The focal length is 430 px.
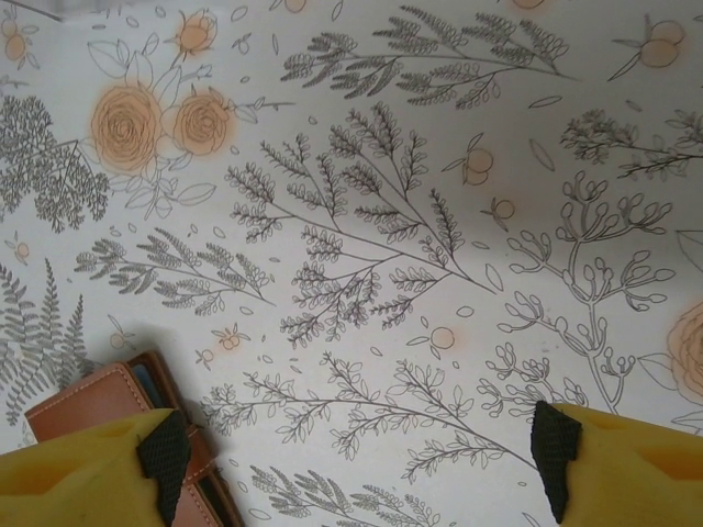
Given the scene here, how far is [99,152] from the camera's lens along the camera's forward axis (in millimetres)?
206

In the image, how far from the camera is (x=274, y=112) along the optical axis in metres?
0.18

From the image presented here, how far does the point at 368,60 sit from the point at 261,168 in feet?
0.20

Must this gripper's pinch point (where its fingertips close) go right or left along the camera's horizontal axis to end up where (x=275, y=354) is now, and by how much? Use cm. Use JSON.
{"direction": "left", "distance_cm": 3.7}

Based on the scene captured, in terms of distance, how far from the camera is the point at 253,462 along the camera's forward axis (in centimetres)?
19.9

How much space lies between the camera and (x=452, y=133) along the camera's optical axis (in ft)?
0.53

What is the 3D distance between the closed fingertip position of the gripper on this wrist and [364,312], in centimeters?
8.6

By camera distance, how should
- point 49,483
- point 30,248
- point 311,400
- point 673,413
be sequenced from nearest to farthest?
1. point 49,483
2. point 673,413
3. point 311,400
4. point 30,248

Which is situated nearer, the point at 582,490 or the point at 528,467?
the point at 582,490

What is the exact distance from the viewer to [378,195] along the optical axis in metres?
0.17

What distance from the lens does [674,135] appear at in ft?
0.47

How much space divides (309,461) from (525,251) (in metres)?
0.13

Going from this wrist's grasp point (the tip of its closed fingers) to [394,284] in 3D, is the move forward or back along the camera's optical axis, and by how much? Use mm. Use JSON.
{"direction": "forward", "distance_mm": 80}

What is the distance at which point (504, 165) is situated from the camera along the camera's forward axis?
0.16 meters

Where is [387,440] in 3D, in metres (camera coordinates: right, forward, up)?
(0.014, 0.181, -0.075)

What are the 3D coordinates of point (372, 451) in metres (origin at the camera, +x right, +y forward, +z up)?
(0.008, 0.183, -0.081)

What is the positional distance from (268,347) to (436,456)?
0.278 feet

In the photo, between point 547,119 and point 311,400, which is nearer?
point 547,119

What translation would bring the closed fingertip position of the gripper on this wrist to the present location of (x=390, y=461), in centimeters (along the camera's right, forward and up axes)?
(1.4, 8.8, -4.9)

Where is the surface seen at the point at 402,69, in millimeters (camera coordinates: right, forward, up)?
(18, 165, 75)

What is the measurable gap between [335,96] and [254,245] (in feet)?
0.23

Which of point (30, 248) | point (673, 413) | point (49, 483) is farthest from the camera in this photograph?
point (30, 248)

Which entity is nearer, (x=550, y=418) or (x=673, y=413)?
(x=550, y=418)

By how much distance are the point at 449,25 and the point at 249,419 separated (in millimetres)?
186

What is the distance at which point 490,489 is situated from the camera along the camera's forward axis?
171mm

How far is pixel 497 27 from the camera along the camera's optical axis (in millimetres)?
154
